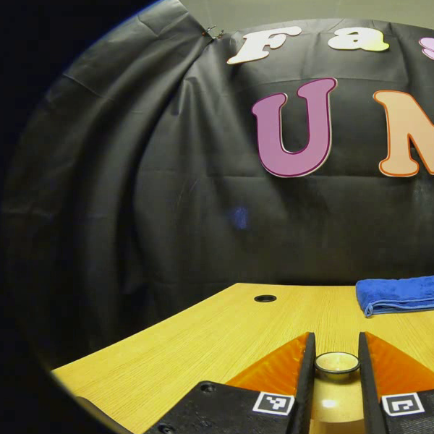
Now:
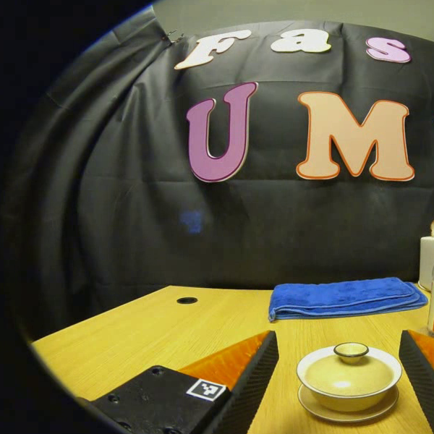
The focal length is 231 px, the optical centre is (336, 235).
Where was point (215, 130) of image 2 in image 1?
[289, 125]
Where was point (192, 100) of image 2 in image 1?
[257, 95]
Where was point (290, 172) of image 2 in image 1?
[370, 169]
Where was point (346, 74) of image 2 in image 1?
[410, 74]
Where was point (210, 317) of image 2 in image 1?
[301, 315]
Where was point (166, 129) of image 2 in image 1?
[229, 124]
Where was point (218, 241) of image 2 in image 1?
[296, 237]
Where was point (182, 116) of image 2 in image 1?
[247, 111]
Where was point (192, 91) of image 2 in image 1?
[253, 86]
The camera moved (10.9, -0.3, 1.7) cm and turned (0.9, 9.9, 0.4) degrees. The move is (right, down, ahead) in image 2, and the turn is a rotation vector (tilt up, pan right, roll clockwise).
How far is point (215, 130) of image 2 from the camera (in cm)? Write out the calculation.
Same point in image 1: (289, 125)
Lens distortion: too large to triangulate
Depth ≈ 52.6 cm
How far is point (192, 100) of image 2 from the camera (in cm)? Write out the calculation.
Same point in image 1: (257, 95)
Lens distortion: too large to triangulate
Depth ≈ 51.7 cm
